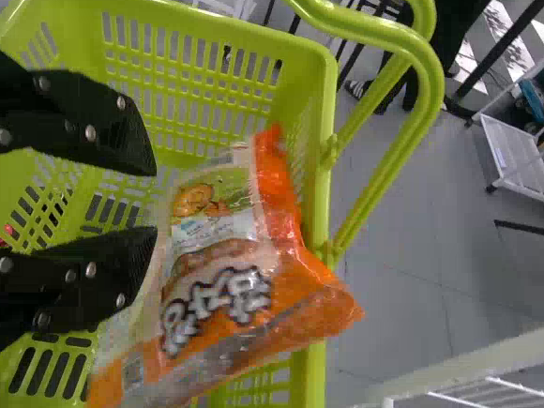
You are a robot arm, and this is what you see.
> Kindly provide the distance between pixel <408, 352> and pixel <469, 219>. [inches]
about 30.4 in
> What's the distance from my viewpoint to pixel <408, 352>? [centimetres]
about 117.9 cm
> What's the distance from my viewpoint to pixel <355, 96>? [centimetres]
about 193.1 cm
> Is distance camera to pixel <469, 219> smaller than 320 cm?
yes
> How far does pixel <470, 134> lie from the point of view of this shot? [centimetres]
about 207.0 cm
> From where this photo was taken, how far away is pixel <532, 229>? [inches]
about 58.6 in
